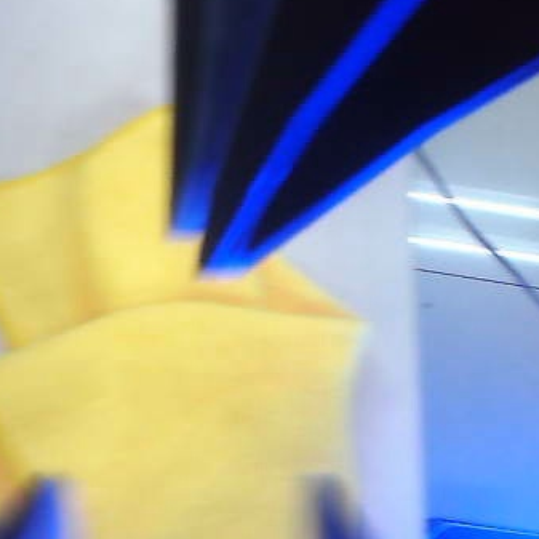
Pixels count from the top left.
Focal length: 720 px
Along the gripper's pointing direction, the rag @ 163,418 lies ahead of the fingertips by 0.125 m.
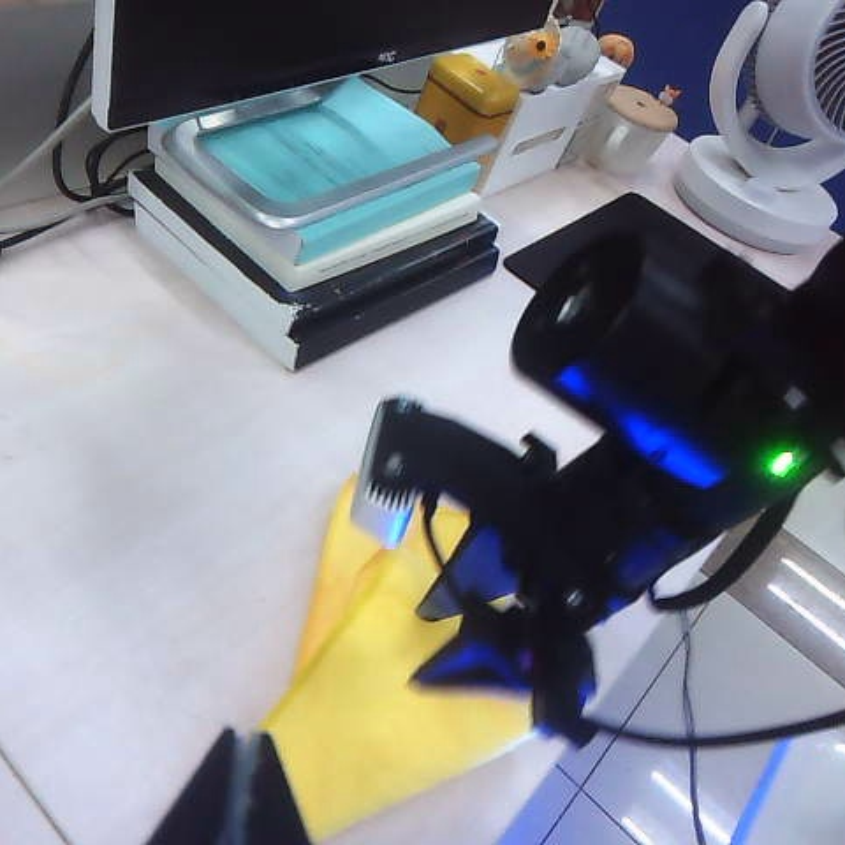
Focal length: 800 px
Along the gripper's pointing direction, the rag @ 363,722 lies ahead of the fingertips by 0.236 m.
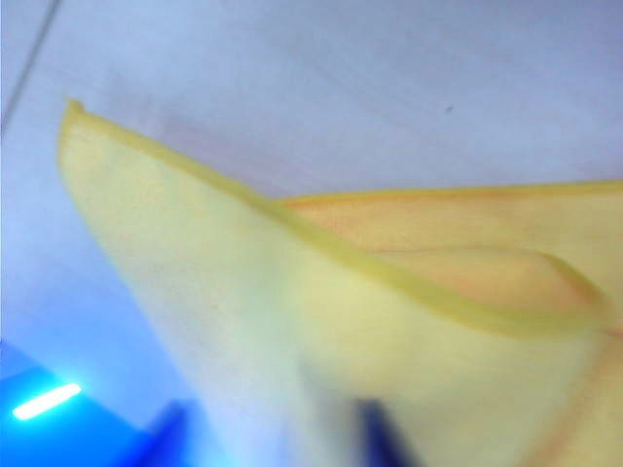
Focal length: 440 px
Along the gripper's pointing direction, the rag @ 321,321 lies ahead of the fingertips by 0.072 m.
